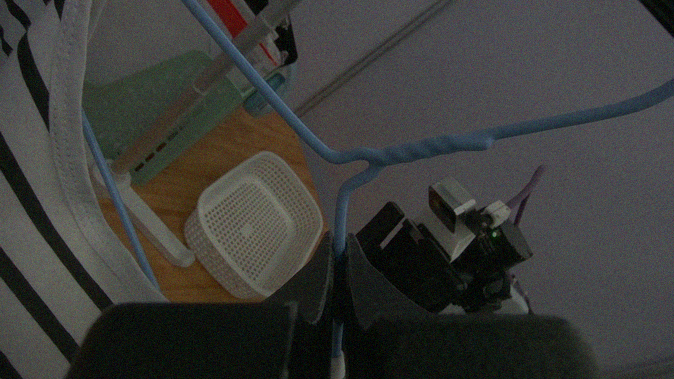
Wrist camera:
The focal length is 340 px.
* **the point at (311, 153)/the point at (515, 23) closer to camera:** The point at (515, 23).
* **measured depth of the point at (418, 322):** 0.033 meters.
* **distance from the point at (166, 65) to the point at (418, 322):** 0.541 meters.
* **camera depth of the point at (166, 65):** 0.472 meters.
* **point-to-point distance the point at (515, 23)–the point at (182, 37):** 0.833 meters.
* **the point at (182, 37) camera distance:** 0.493 meters.
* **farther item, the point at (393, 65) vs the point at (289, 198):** The point at (393, 65).
